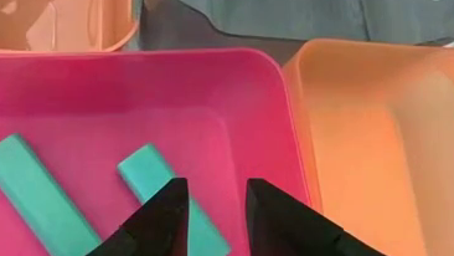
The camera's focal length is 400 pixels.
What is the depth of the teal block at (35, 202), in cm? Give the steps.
Physical span ≈ 2.3 cm
Opposite edges: (21, 214), (58, 186)
Span in pixels = √((58 − 21)² + (214 − 186)²) = 46 px
Distance from the camera = focal length × physical span / span in pixels = 400 × 2.3 / 46 = 20.0 cm
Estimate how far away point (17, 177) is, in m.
0.21
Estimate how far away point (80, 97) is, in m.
0.22
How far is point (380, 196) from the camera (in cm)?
27.0
